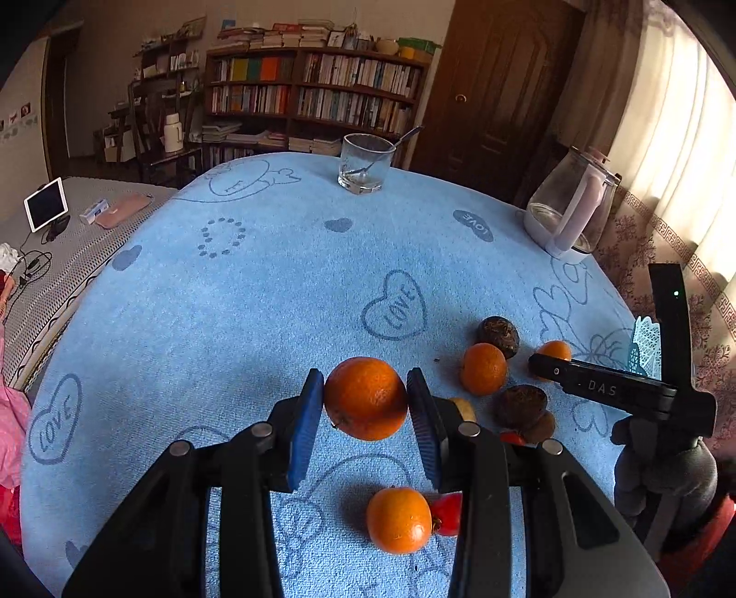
From the camera, how far is pixel (552, 481), in centimetres? Digits only. 4.8
pixel (562, 374) further than 10 cm from cam yes
Does pixel (393, 233) lie farther from the camera than pixel (456, 107)? no
What is the distance between the camera and pixel (439, 282), in centimetres? Digits only. 28.2
Find out if pixel (355, 545) is farther than 28 cm from the camera no
Range to pixel (303, 120), in centimetres? Digits only. 161.0
